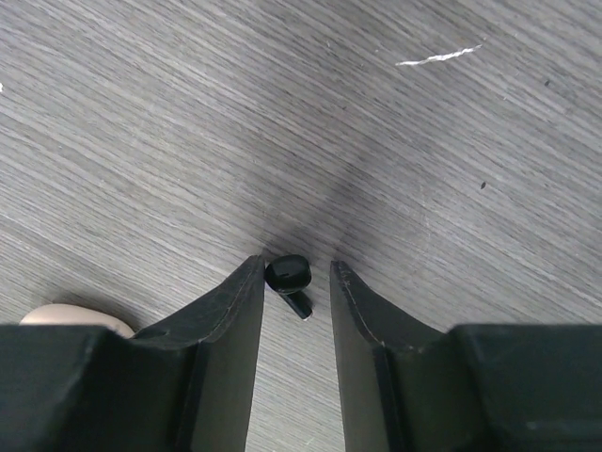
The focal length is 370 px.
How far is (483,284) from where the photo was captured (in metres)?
0.147

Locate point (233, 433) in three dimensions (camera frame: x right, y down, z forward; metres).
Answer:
(-0.016, 0.050, 0.088)

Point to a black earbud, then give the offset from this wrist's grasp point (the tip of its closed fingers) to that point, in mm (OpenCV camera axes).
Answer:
(287,274), offset (-3, 1, -6)

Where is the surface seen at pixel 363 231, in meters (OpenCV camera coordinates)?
(0.024, 0.002, 0.144)

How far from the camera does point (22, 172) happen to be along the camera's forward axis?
5.89 inches

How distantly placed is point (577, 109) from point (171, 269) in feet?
0.534

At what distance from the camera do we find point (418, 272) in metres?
0.148

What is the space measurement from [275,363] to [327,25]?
0.142 metres

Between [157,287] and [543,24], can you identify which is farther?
[157,287]

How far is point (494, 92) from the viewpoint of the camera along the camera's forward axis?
12.1 centimetres

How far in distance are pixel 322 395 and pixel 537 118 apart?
0.483ft

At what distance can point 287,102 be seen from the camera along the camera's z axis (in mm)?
129

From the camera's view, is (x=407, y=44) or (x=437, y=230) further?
(x=437, y=230)

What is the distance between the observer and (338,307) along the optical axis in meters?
0.111

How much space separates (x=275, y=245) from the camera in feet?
0.491

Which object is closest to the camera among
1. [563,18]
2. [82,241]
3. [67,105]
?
[563,18]

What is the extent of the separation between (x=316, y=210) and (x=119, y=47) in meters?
0.091

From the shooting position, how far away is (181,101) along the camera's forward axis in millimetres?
132
